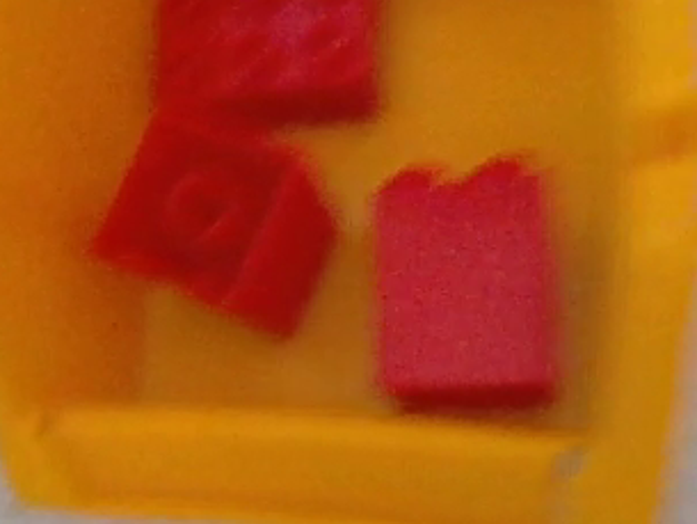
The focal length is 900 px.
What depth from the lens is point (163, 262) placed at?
0.17 meters

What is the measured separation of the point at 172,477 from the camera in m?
0.16

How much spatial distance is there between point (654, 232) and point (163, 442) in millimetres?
89

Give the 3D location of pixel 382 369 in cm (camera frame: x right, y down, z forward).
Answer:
(0.6, 1.9, 16.2)

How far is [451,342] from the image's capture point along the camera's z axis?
16.0 centimetres

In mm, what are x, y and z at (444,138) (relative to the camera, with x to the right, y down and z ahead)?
(20, -27, 205)

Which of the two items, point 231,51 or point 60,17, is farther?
point 231,51

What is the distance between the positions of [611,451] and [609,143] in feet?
0.27

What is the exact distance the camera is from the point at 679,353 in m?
0.12

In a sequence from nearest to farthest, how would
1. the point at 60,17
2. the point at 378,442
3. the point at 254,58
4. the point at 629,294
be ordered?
the point at 629,294 < the point at 378,442 < the point at 60,17 < the point at 254,58

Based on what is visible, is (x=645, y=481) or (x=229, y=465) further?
(x=229, y=465)

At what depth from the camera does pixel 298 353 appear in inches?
7.89

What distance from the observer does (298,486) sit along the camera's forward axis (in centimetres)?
15.5

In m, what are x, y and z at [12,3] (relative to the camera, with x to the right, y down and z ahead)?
(-0.060, -0.046, 0.159)

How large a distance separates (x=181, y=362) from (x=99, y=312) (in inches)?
1.04

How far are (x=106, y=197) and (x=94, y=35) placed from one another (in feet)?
0.11

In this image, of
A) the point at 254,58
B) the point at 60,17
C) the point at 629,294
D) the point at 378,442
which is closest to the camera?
the point at 629,294

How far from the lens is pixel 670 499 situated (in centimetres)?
17.7

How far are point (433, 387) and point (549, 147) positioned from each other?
6.6 centimetres

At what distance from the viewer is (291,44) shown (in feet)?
0.65

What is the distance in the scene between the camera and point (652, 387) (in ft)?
0.41
